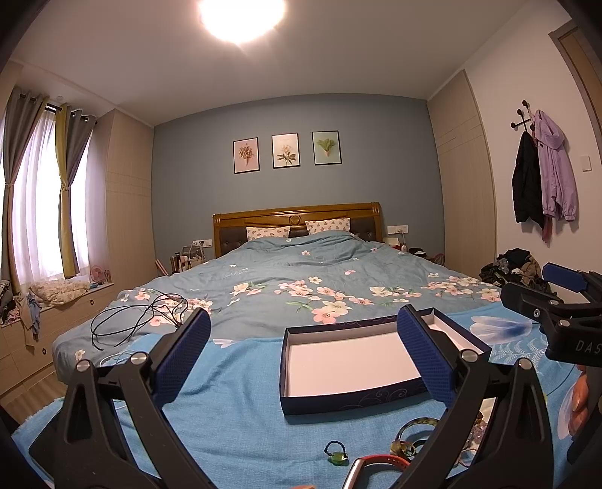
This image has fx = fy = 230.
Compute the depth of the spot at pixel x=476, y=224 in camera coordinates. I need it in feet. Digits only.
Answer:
5.9
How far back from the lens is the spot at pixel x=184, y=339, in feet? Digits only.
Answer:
0.3
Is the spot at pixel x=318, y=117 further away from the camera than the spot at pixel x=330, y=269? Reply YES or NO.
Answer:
YES
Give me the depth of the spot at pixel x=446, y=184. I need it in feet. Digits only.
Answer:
7.5
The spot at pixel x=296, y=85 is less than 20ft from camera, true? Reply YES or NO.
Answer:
YES
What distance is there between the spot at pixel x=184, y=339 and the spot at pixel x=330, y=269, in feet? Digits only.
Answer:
4.3
